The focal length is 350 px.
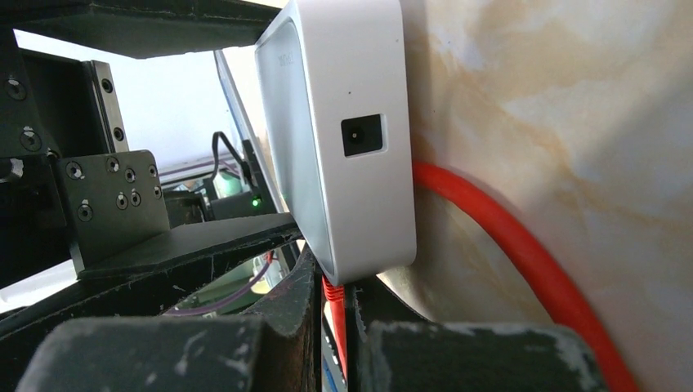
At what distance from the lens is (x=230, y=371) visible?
0.102 feet

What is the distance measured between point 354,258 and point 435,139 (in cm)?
3.5

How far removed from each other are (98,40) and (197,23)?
3.5 cm

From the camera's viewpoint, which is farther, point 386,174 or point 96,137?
point 96,137

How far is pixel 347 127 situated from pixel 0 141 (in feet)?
0.330

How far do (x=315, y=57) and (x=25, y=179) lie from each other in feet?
0.369

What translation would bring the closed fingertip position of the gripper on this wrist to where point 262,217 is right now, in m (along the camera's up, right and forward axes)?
(0.012, -0.034, 0.012)

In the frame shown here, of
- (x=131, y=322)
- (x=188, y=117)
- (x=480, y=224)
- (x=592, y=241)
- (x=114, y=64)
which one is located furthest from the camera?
(x=188, y=117)

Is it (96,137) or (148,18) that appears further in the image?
(96,137)

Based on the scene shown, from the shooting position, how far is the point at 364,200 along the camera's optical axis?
0.272 feet

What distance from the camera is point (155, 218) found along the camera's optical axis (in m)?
0.160

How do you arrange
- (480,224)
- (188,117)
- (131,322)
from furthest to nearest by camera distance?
(188,117) > (480,224) > (131,322)

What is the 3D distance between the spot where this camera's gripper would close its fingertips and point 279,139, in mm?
50

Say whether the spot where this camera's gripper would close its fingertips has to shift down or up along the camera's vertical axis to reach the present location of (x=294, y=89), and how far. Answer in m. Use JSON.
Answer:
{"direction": "up", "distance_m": 0.047}

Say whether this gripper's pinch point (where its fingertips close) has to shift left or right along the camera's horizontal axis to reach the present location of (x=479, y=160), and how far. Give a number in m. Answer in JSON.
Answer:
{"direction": "right", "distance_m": 0.032}

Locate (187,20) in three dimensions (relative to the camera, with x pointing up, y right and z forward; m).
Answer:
(0.056, -0.050, 0.111)

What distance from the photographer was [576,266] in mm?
59

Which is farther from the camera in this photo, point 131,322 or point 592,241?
point 592,241

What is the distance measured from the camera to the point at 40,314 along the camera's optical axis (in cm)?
9.1

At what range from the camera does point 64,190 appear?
118 millimetres

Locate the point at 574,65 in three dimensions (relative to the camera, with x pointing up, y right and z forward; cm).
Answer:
(1.9, 3.3, 5.0)

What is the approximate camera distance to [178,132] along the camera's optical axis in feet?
2.217

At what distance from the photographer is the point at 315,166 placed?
3.23 inches

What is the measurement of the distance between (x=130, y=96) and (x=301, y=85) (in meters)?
0.629

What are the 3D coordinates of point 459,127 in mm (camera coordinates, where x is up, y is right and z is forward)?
(15, 25, 77)

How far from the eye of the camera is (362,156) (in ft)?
0.259

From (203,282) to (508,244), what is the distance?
0.330ft
